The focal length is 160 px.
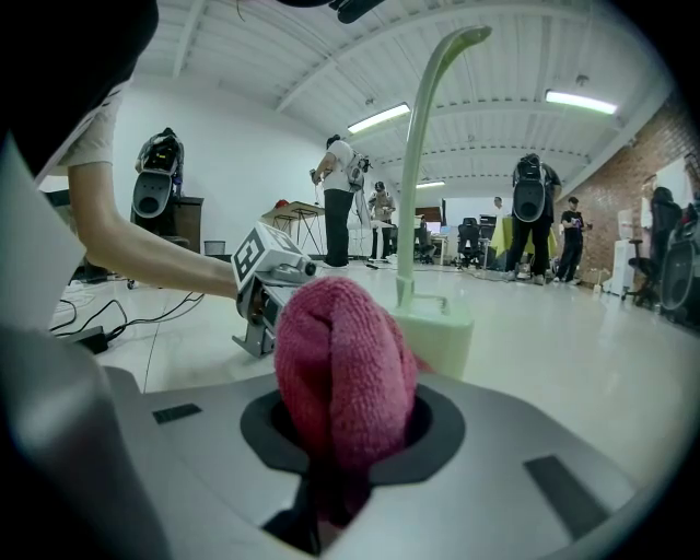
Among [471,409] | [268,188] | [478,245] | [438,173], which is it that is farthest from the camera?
[438,173]

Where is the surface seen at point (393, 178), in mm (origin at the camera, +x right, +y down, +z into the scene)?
(1327, -3490, 5106)

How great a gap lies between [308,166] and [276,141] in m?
0.773

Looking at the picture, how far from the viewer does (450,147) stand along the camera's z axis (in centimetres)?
295.3

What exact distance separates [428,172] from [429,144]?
4.670 ft

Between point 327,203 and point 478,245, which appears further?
point 478,245

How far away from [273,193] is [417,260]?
12.137ft

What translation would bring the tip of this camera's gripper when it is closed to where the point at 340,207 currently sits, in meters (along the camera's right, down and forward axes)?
(-0.135, -0.780, 1.465)

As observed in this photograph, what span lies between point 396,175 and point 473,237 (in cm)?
330.2

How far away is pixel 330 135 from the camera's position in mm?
2956

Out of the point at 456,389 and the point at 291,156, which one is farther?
the point at 291,156

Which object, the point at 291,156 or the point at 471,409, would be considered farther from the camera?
the point at 291,156

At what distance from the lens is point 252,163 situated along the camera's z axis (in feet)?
6.368

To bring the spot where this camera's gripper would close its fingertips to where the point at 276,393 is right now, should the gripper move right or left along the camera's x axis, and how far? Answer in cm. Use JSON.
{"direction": "left", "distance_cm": 3.6}

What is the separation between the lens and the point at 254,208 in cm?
212.5

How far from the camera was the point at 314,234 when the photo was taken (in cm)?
310.3

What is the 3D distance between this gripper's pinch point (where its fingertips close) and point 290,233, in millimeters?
2870

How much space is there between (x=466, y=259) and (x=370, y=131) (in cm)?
357.6

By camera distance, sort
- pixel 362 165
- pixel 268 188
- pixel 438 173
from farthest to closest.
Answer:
1. pixel 438 173
2. pixel 268 188
3. pixel 362 165

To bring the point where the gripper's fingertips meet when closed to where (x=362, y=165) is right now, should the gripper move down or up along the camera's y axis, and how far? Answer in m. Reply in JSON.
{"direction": "up", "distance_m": 1.254}

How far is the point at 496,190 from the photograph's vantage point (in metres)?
3.926

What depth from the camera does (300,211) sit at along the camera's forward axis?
6.656ft

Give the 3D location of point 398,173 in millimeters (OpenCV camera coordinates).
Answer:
(1410, -3420, 4671)

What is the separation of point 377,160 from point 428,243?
2749 mm

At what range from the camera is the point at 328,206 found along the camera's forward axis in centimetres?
156.9

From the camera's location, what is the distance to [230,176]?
5.737 ft

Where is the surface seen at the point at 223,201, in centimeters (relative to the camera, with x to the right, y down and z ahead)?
(-178.3, -105.7, 176.4)
